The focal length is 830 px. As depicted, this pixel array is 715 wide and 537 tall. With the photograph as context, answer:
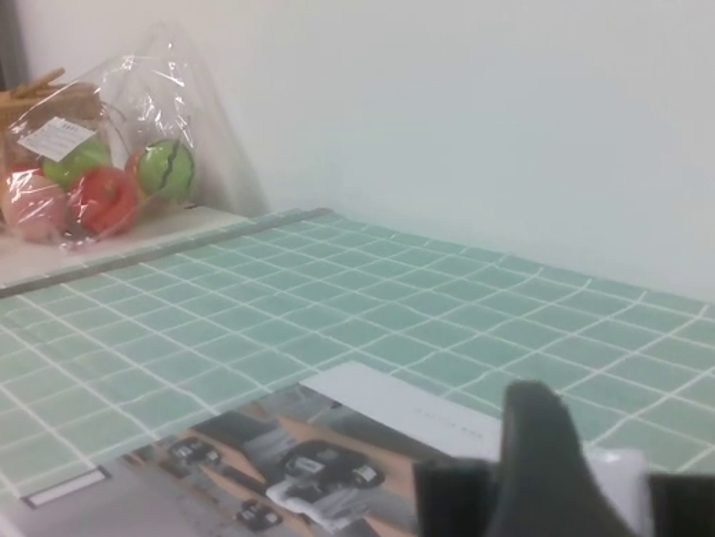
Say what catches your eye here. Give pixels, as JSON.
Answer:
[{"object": "white barrel", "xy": [620, 479]}]

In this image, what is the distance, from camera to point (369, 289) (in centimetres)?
69.3

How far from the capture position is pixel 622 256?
679 mm

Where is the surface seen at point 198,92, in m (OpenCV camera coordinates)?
(-0.205, -0.226, 1.077)

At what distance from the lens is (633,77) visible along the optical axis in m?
0.634

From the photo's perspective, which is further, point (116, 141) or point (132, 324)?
point (116, 141)

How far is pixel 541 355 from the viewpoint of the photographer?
548 millimetres

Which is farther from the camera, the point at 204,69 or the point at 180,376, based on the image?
the point at 204,69

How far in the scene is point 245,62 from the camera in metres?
0.991

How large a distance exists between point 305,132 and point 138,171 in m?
0.217

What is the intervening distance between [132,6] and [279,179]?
366 mm

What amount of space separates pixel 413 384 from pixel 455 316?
0.405 feet

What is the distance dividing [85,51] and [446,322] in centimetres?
91.6

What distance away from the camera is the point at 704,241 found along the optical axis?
24.60 inches

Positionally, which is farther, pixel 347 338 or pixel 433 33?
pixel 433 33

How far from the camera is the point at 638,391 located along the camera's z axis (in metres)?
0.495

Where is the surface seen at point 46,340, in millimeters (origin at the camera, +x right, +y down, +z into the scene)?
(-236, 55, 631)

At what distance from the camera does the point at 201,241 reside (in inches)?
34.57
